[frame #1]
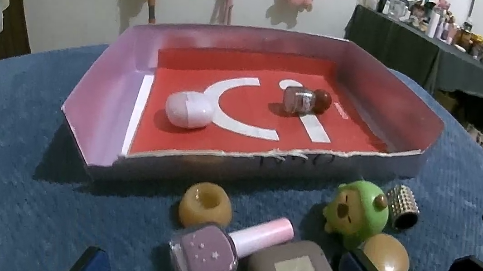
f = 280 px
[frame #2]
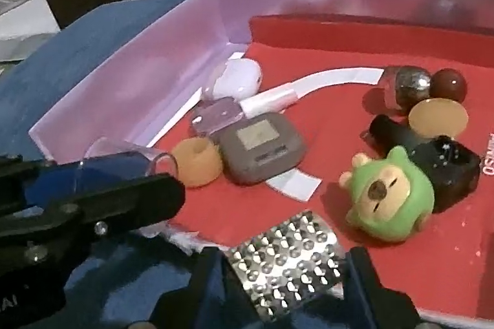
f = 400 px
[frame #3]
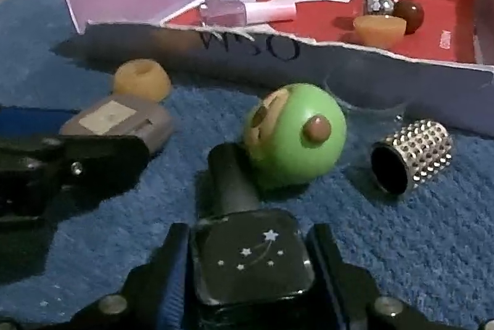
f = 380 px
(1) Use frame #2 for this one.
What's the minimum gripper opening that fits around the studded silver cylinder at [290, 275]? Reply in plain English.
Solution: Looks like 0.026 m.
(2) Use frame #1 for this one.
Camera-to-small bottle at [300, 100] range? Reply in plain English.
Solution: 0.273 m from the camera.
